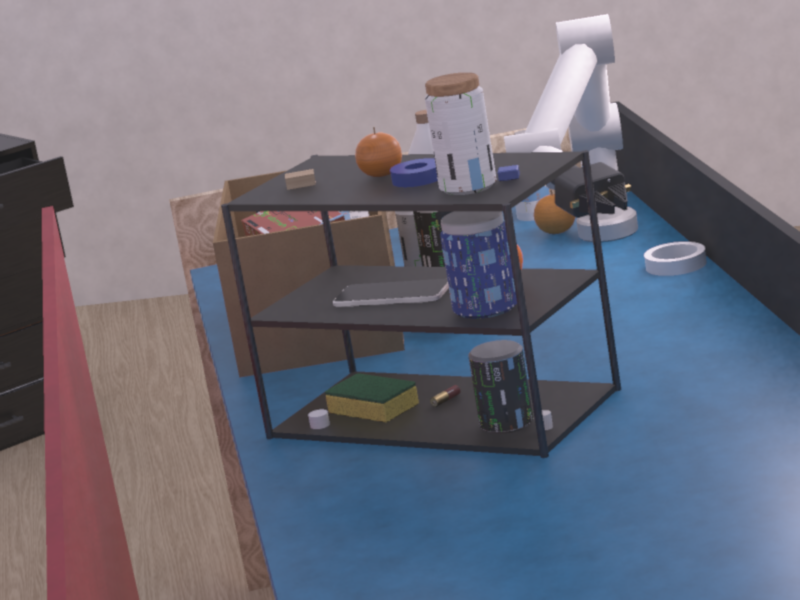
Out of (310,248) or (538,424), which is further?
(310,248)

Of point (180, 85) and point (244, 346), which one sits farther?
point (180, 85)

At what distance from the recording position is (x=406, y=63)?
5.82m

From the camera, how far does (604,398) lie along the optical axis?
2913mm

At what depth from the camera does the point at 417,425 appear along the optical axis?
114.83 inches

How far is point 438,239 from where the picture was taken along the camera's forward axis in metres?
3.41

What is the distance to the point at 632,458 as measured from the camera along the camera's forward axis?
2710 mm

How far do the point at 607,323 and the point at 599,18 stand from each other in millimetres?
721

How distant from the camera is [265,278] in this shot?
10.536 ft

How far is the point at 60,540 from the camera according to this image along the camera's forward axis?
7.642 ft

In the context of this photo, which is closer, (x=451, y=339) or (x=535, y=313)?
(x=535, y=313)

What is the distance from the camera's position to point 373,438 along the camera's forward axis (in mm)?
2897

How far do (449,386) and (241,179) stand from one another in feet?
2.27

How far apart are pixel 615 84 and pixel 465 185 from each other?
3111 mm

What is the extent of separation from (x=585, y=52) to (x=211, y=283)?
81.8 cm

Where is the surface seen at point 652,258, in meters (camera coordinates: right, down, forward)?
(0.409, -0.067, 3.411)

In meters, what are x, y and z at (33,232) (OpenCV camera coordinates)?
(-0.873, -0.161, 5.013)
